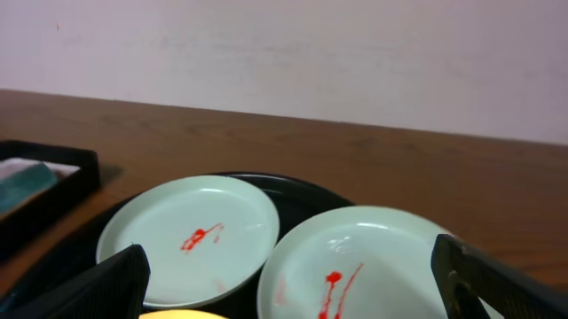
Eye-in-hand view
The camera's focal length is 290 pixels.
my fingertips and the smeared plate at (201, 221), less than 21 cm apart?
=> No
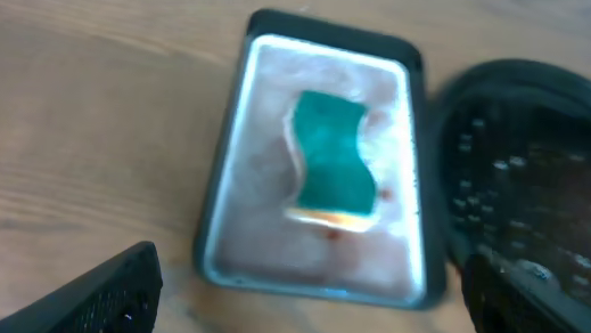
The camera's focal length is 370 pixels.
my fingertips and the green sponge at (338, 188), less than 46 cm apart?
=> Yes
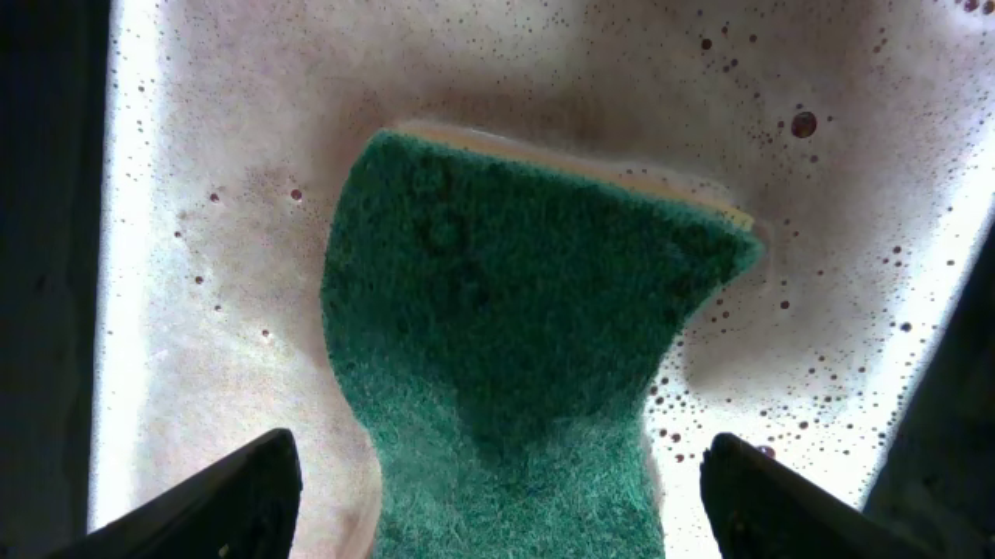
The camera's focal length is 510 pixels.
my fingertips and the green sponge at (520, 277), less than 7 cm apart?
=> Yes
